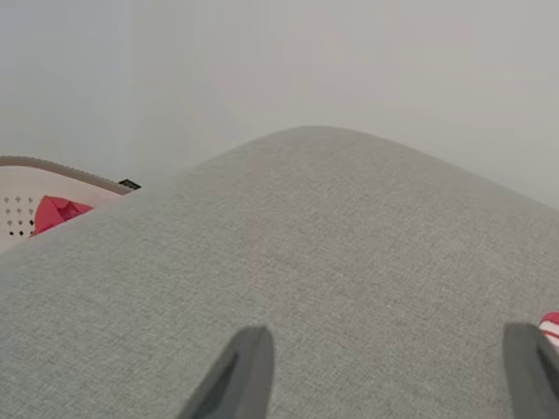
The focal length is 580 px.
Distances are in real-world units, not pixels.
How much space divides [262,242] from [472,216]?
0.509ft

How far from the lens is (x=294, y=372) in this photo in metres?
0.270

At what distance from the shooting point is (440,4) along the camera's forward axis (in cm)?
60.7

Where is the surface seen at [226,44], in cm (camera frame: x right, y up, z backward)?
(-6.4, 20.6, -76.8)

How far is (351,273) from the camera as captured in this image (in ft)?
1.102

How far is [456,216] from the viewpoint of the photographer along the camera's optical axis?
402 mm

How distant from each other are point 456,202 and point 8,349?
29.4 cm

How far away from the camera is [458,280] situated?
33.8cm

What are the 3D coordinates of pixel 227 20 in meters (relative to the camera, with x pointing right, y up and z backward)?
(-0.061, 0.230, -0.750)

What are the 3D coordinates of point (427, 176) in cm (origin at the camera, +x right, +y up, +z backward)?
(11.6, 2.7, -44.9)

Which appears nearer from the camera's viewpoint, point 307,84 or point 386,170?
point 386,170

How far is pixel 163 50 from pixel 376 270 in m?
0.578

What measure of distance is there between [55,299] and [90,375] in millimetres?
53

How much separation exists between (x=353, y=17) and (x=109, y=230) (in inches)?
16.65

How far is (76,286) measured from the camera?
1.029ft

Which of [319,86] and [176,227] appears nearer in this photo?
[176,227]

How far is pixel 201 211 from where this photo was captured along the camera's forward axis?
381mm

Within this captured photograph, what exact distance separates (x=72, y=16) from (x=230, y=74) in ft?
0.631

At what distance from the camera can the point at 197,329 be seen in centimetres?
28.9

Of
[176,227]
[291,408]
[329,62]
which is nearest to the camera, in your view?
[291,408]

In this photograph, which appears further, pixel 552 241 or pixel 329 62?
pixel 329 62

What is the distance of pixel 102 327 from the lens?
291mm

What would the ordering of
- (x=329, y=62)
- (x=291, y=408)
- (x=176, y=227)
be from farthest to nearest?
(x=329, y=62) > (x=176, y=227) > (x=291, y=408)
